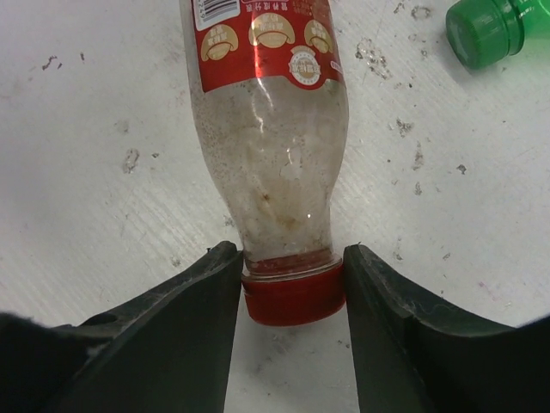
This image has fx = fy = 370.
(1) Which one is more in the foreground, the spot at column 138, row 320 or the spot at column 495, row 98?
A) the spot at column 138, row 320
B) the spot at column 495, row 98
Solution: A
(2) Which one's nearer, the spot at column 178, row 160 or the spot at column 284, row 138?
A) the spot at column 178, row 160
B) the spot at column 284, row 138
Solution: B
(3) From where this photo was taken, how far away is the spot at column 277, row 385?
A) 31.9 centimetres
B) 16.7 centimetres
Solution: B
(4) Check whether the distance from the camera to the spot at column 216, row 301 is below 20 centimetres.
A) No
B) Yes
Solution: B
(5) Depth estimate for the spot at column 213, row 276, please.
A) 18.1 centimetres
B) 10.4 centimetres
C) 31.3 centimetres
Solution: B
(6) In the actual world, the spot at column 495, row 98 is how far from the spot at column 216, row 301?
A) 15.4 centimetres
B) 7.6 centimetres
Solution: A
